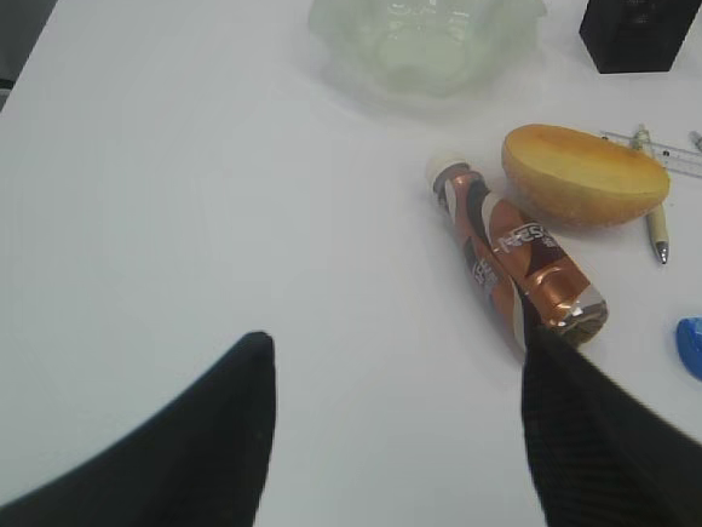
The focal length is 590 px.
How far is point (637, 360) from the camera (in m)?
0.386
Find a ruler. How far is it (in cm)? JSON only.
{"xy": [679, 160], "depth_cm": 49.2}
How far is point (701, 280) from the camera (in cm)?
42.7
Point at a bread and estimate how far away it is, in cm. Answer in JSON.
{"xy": [579, 178], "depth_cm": 41.4}
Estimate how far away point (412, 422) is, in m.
0.354
